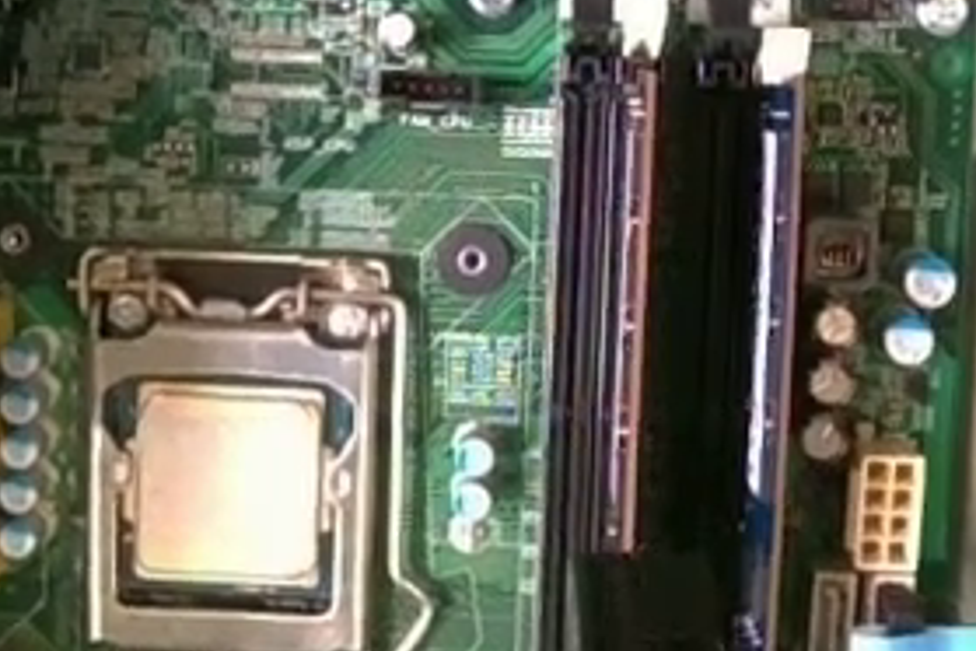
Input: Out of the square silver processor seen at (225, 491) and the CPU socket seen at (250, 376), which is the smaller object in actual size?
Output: the square silver processor
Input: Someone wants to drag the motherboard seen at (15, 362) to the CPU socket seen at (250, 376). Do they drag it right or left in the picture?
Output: right
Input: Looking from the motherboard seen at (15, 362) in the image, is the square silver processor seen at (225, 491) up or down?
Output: down
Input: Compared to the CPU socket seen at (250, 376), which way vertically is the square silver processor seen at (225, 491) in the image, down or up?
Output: down
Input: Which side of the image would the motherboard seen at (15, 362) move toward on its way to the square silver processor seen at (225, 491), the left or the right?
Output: right
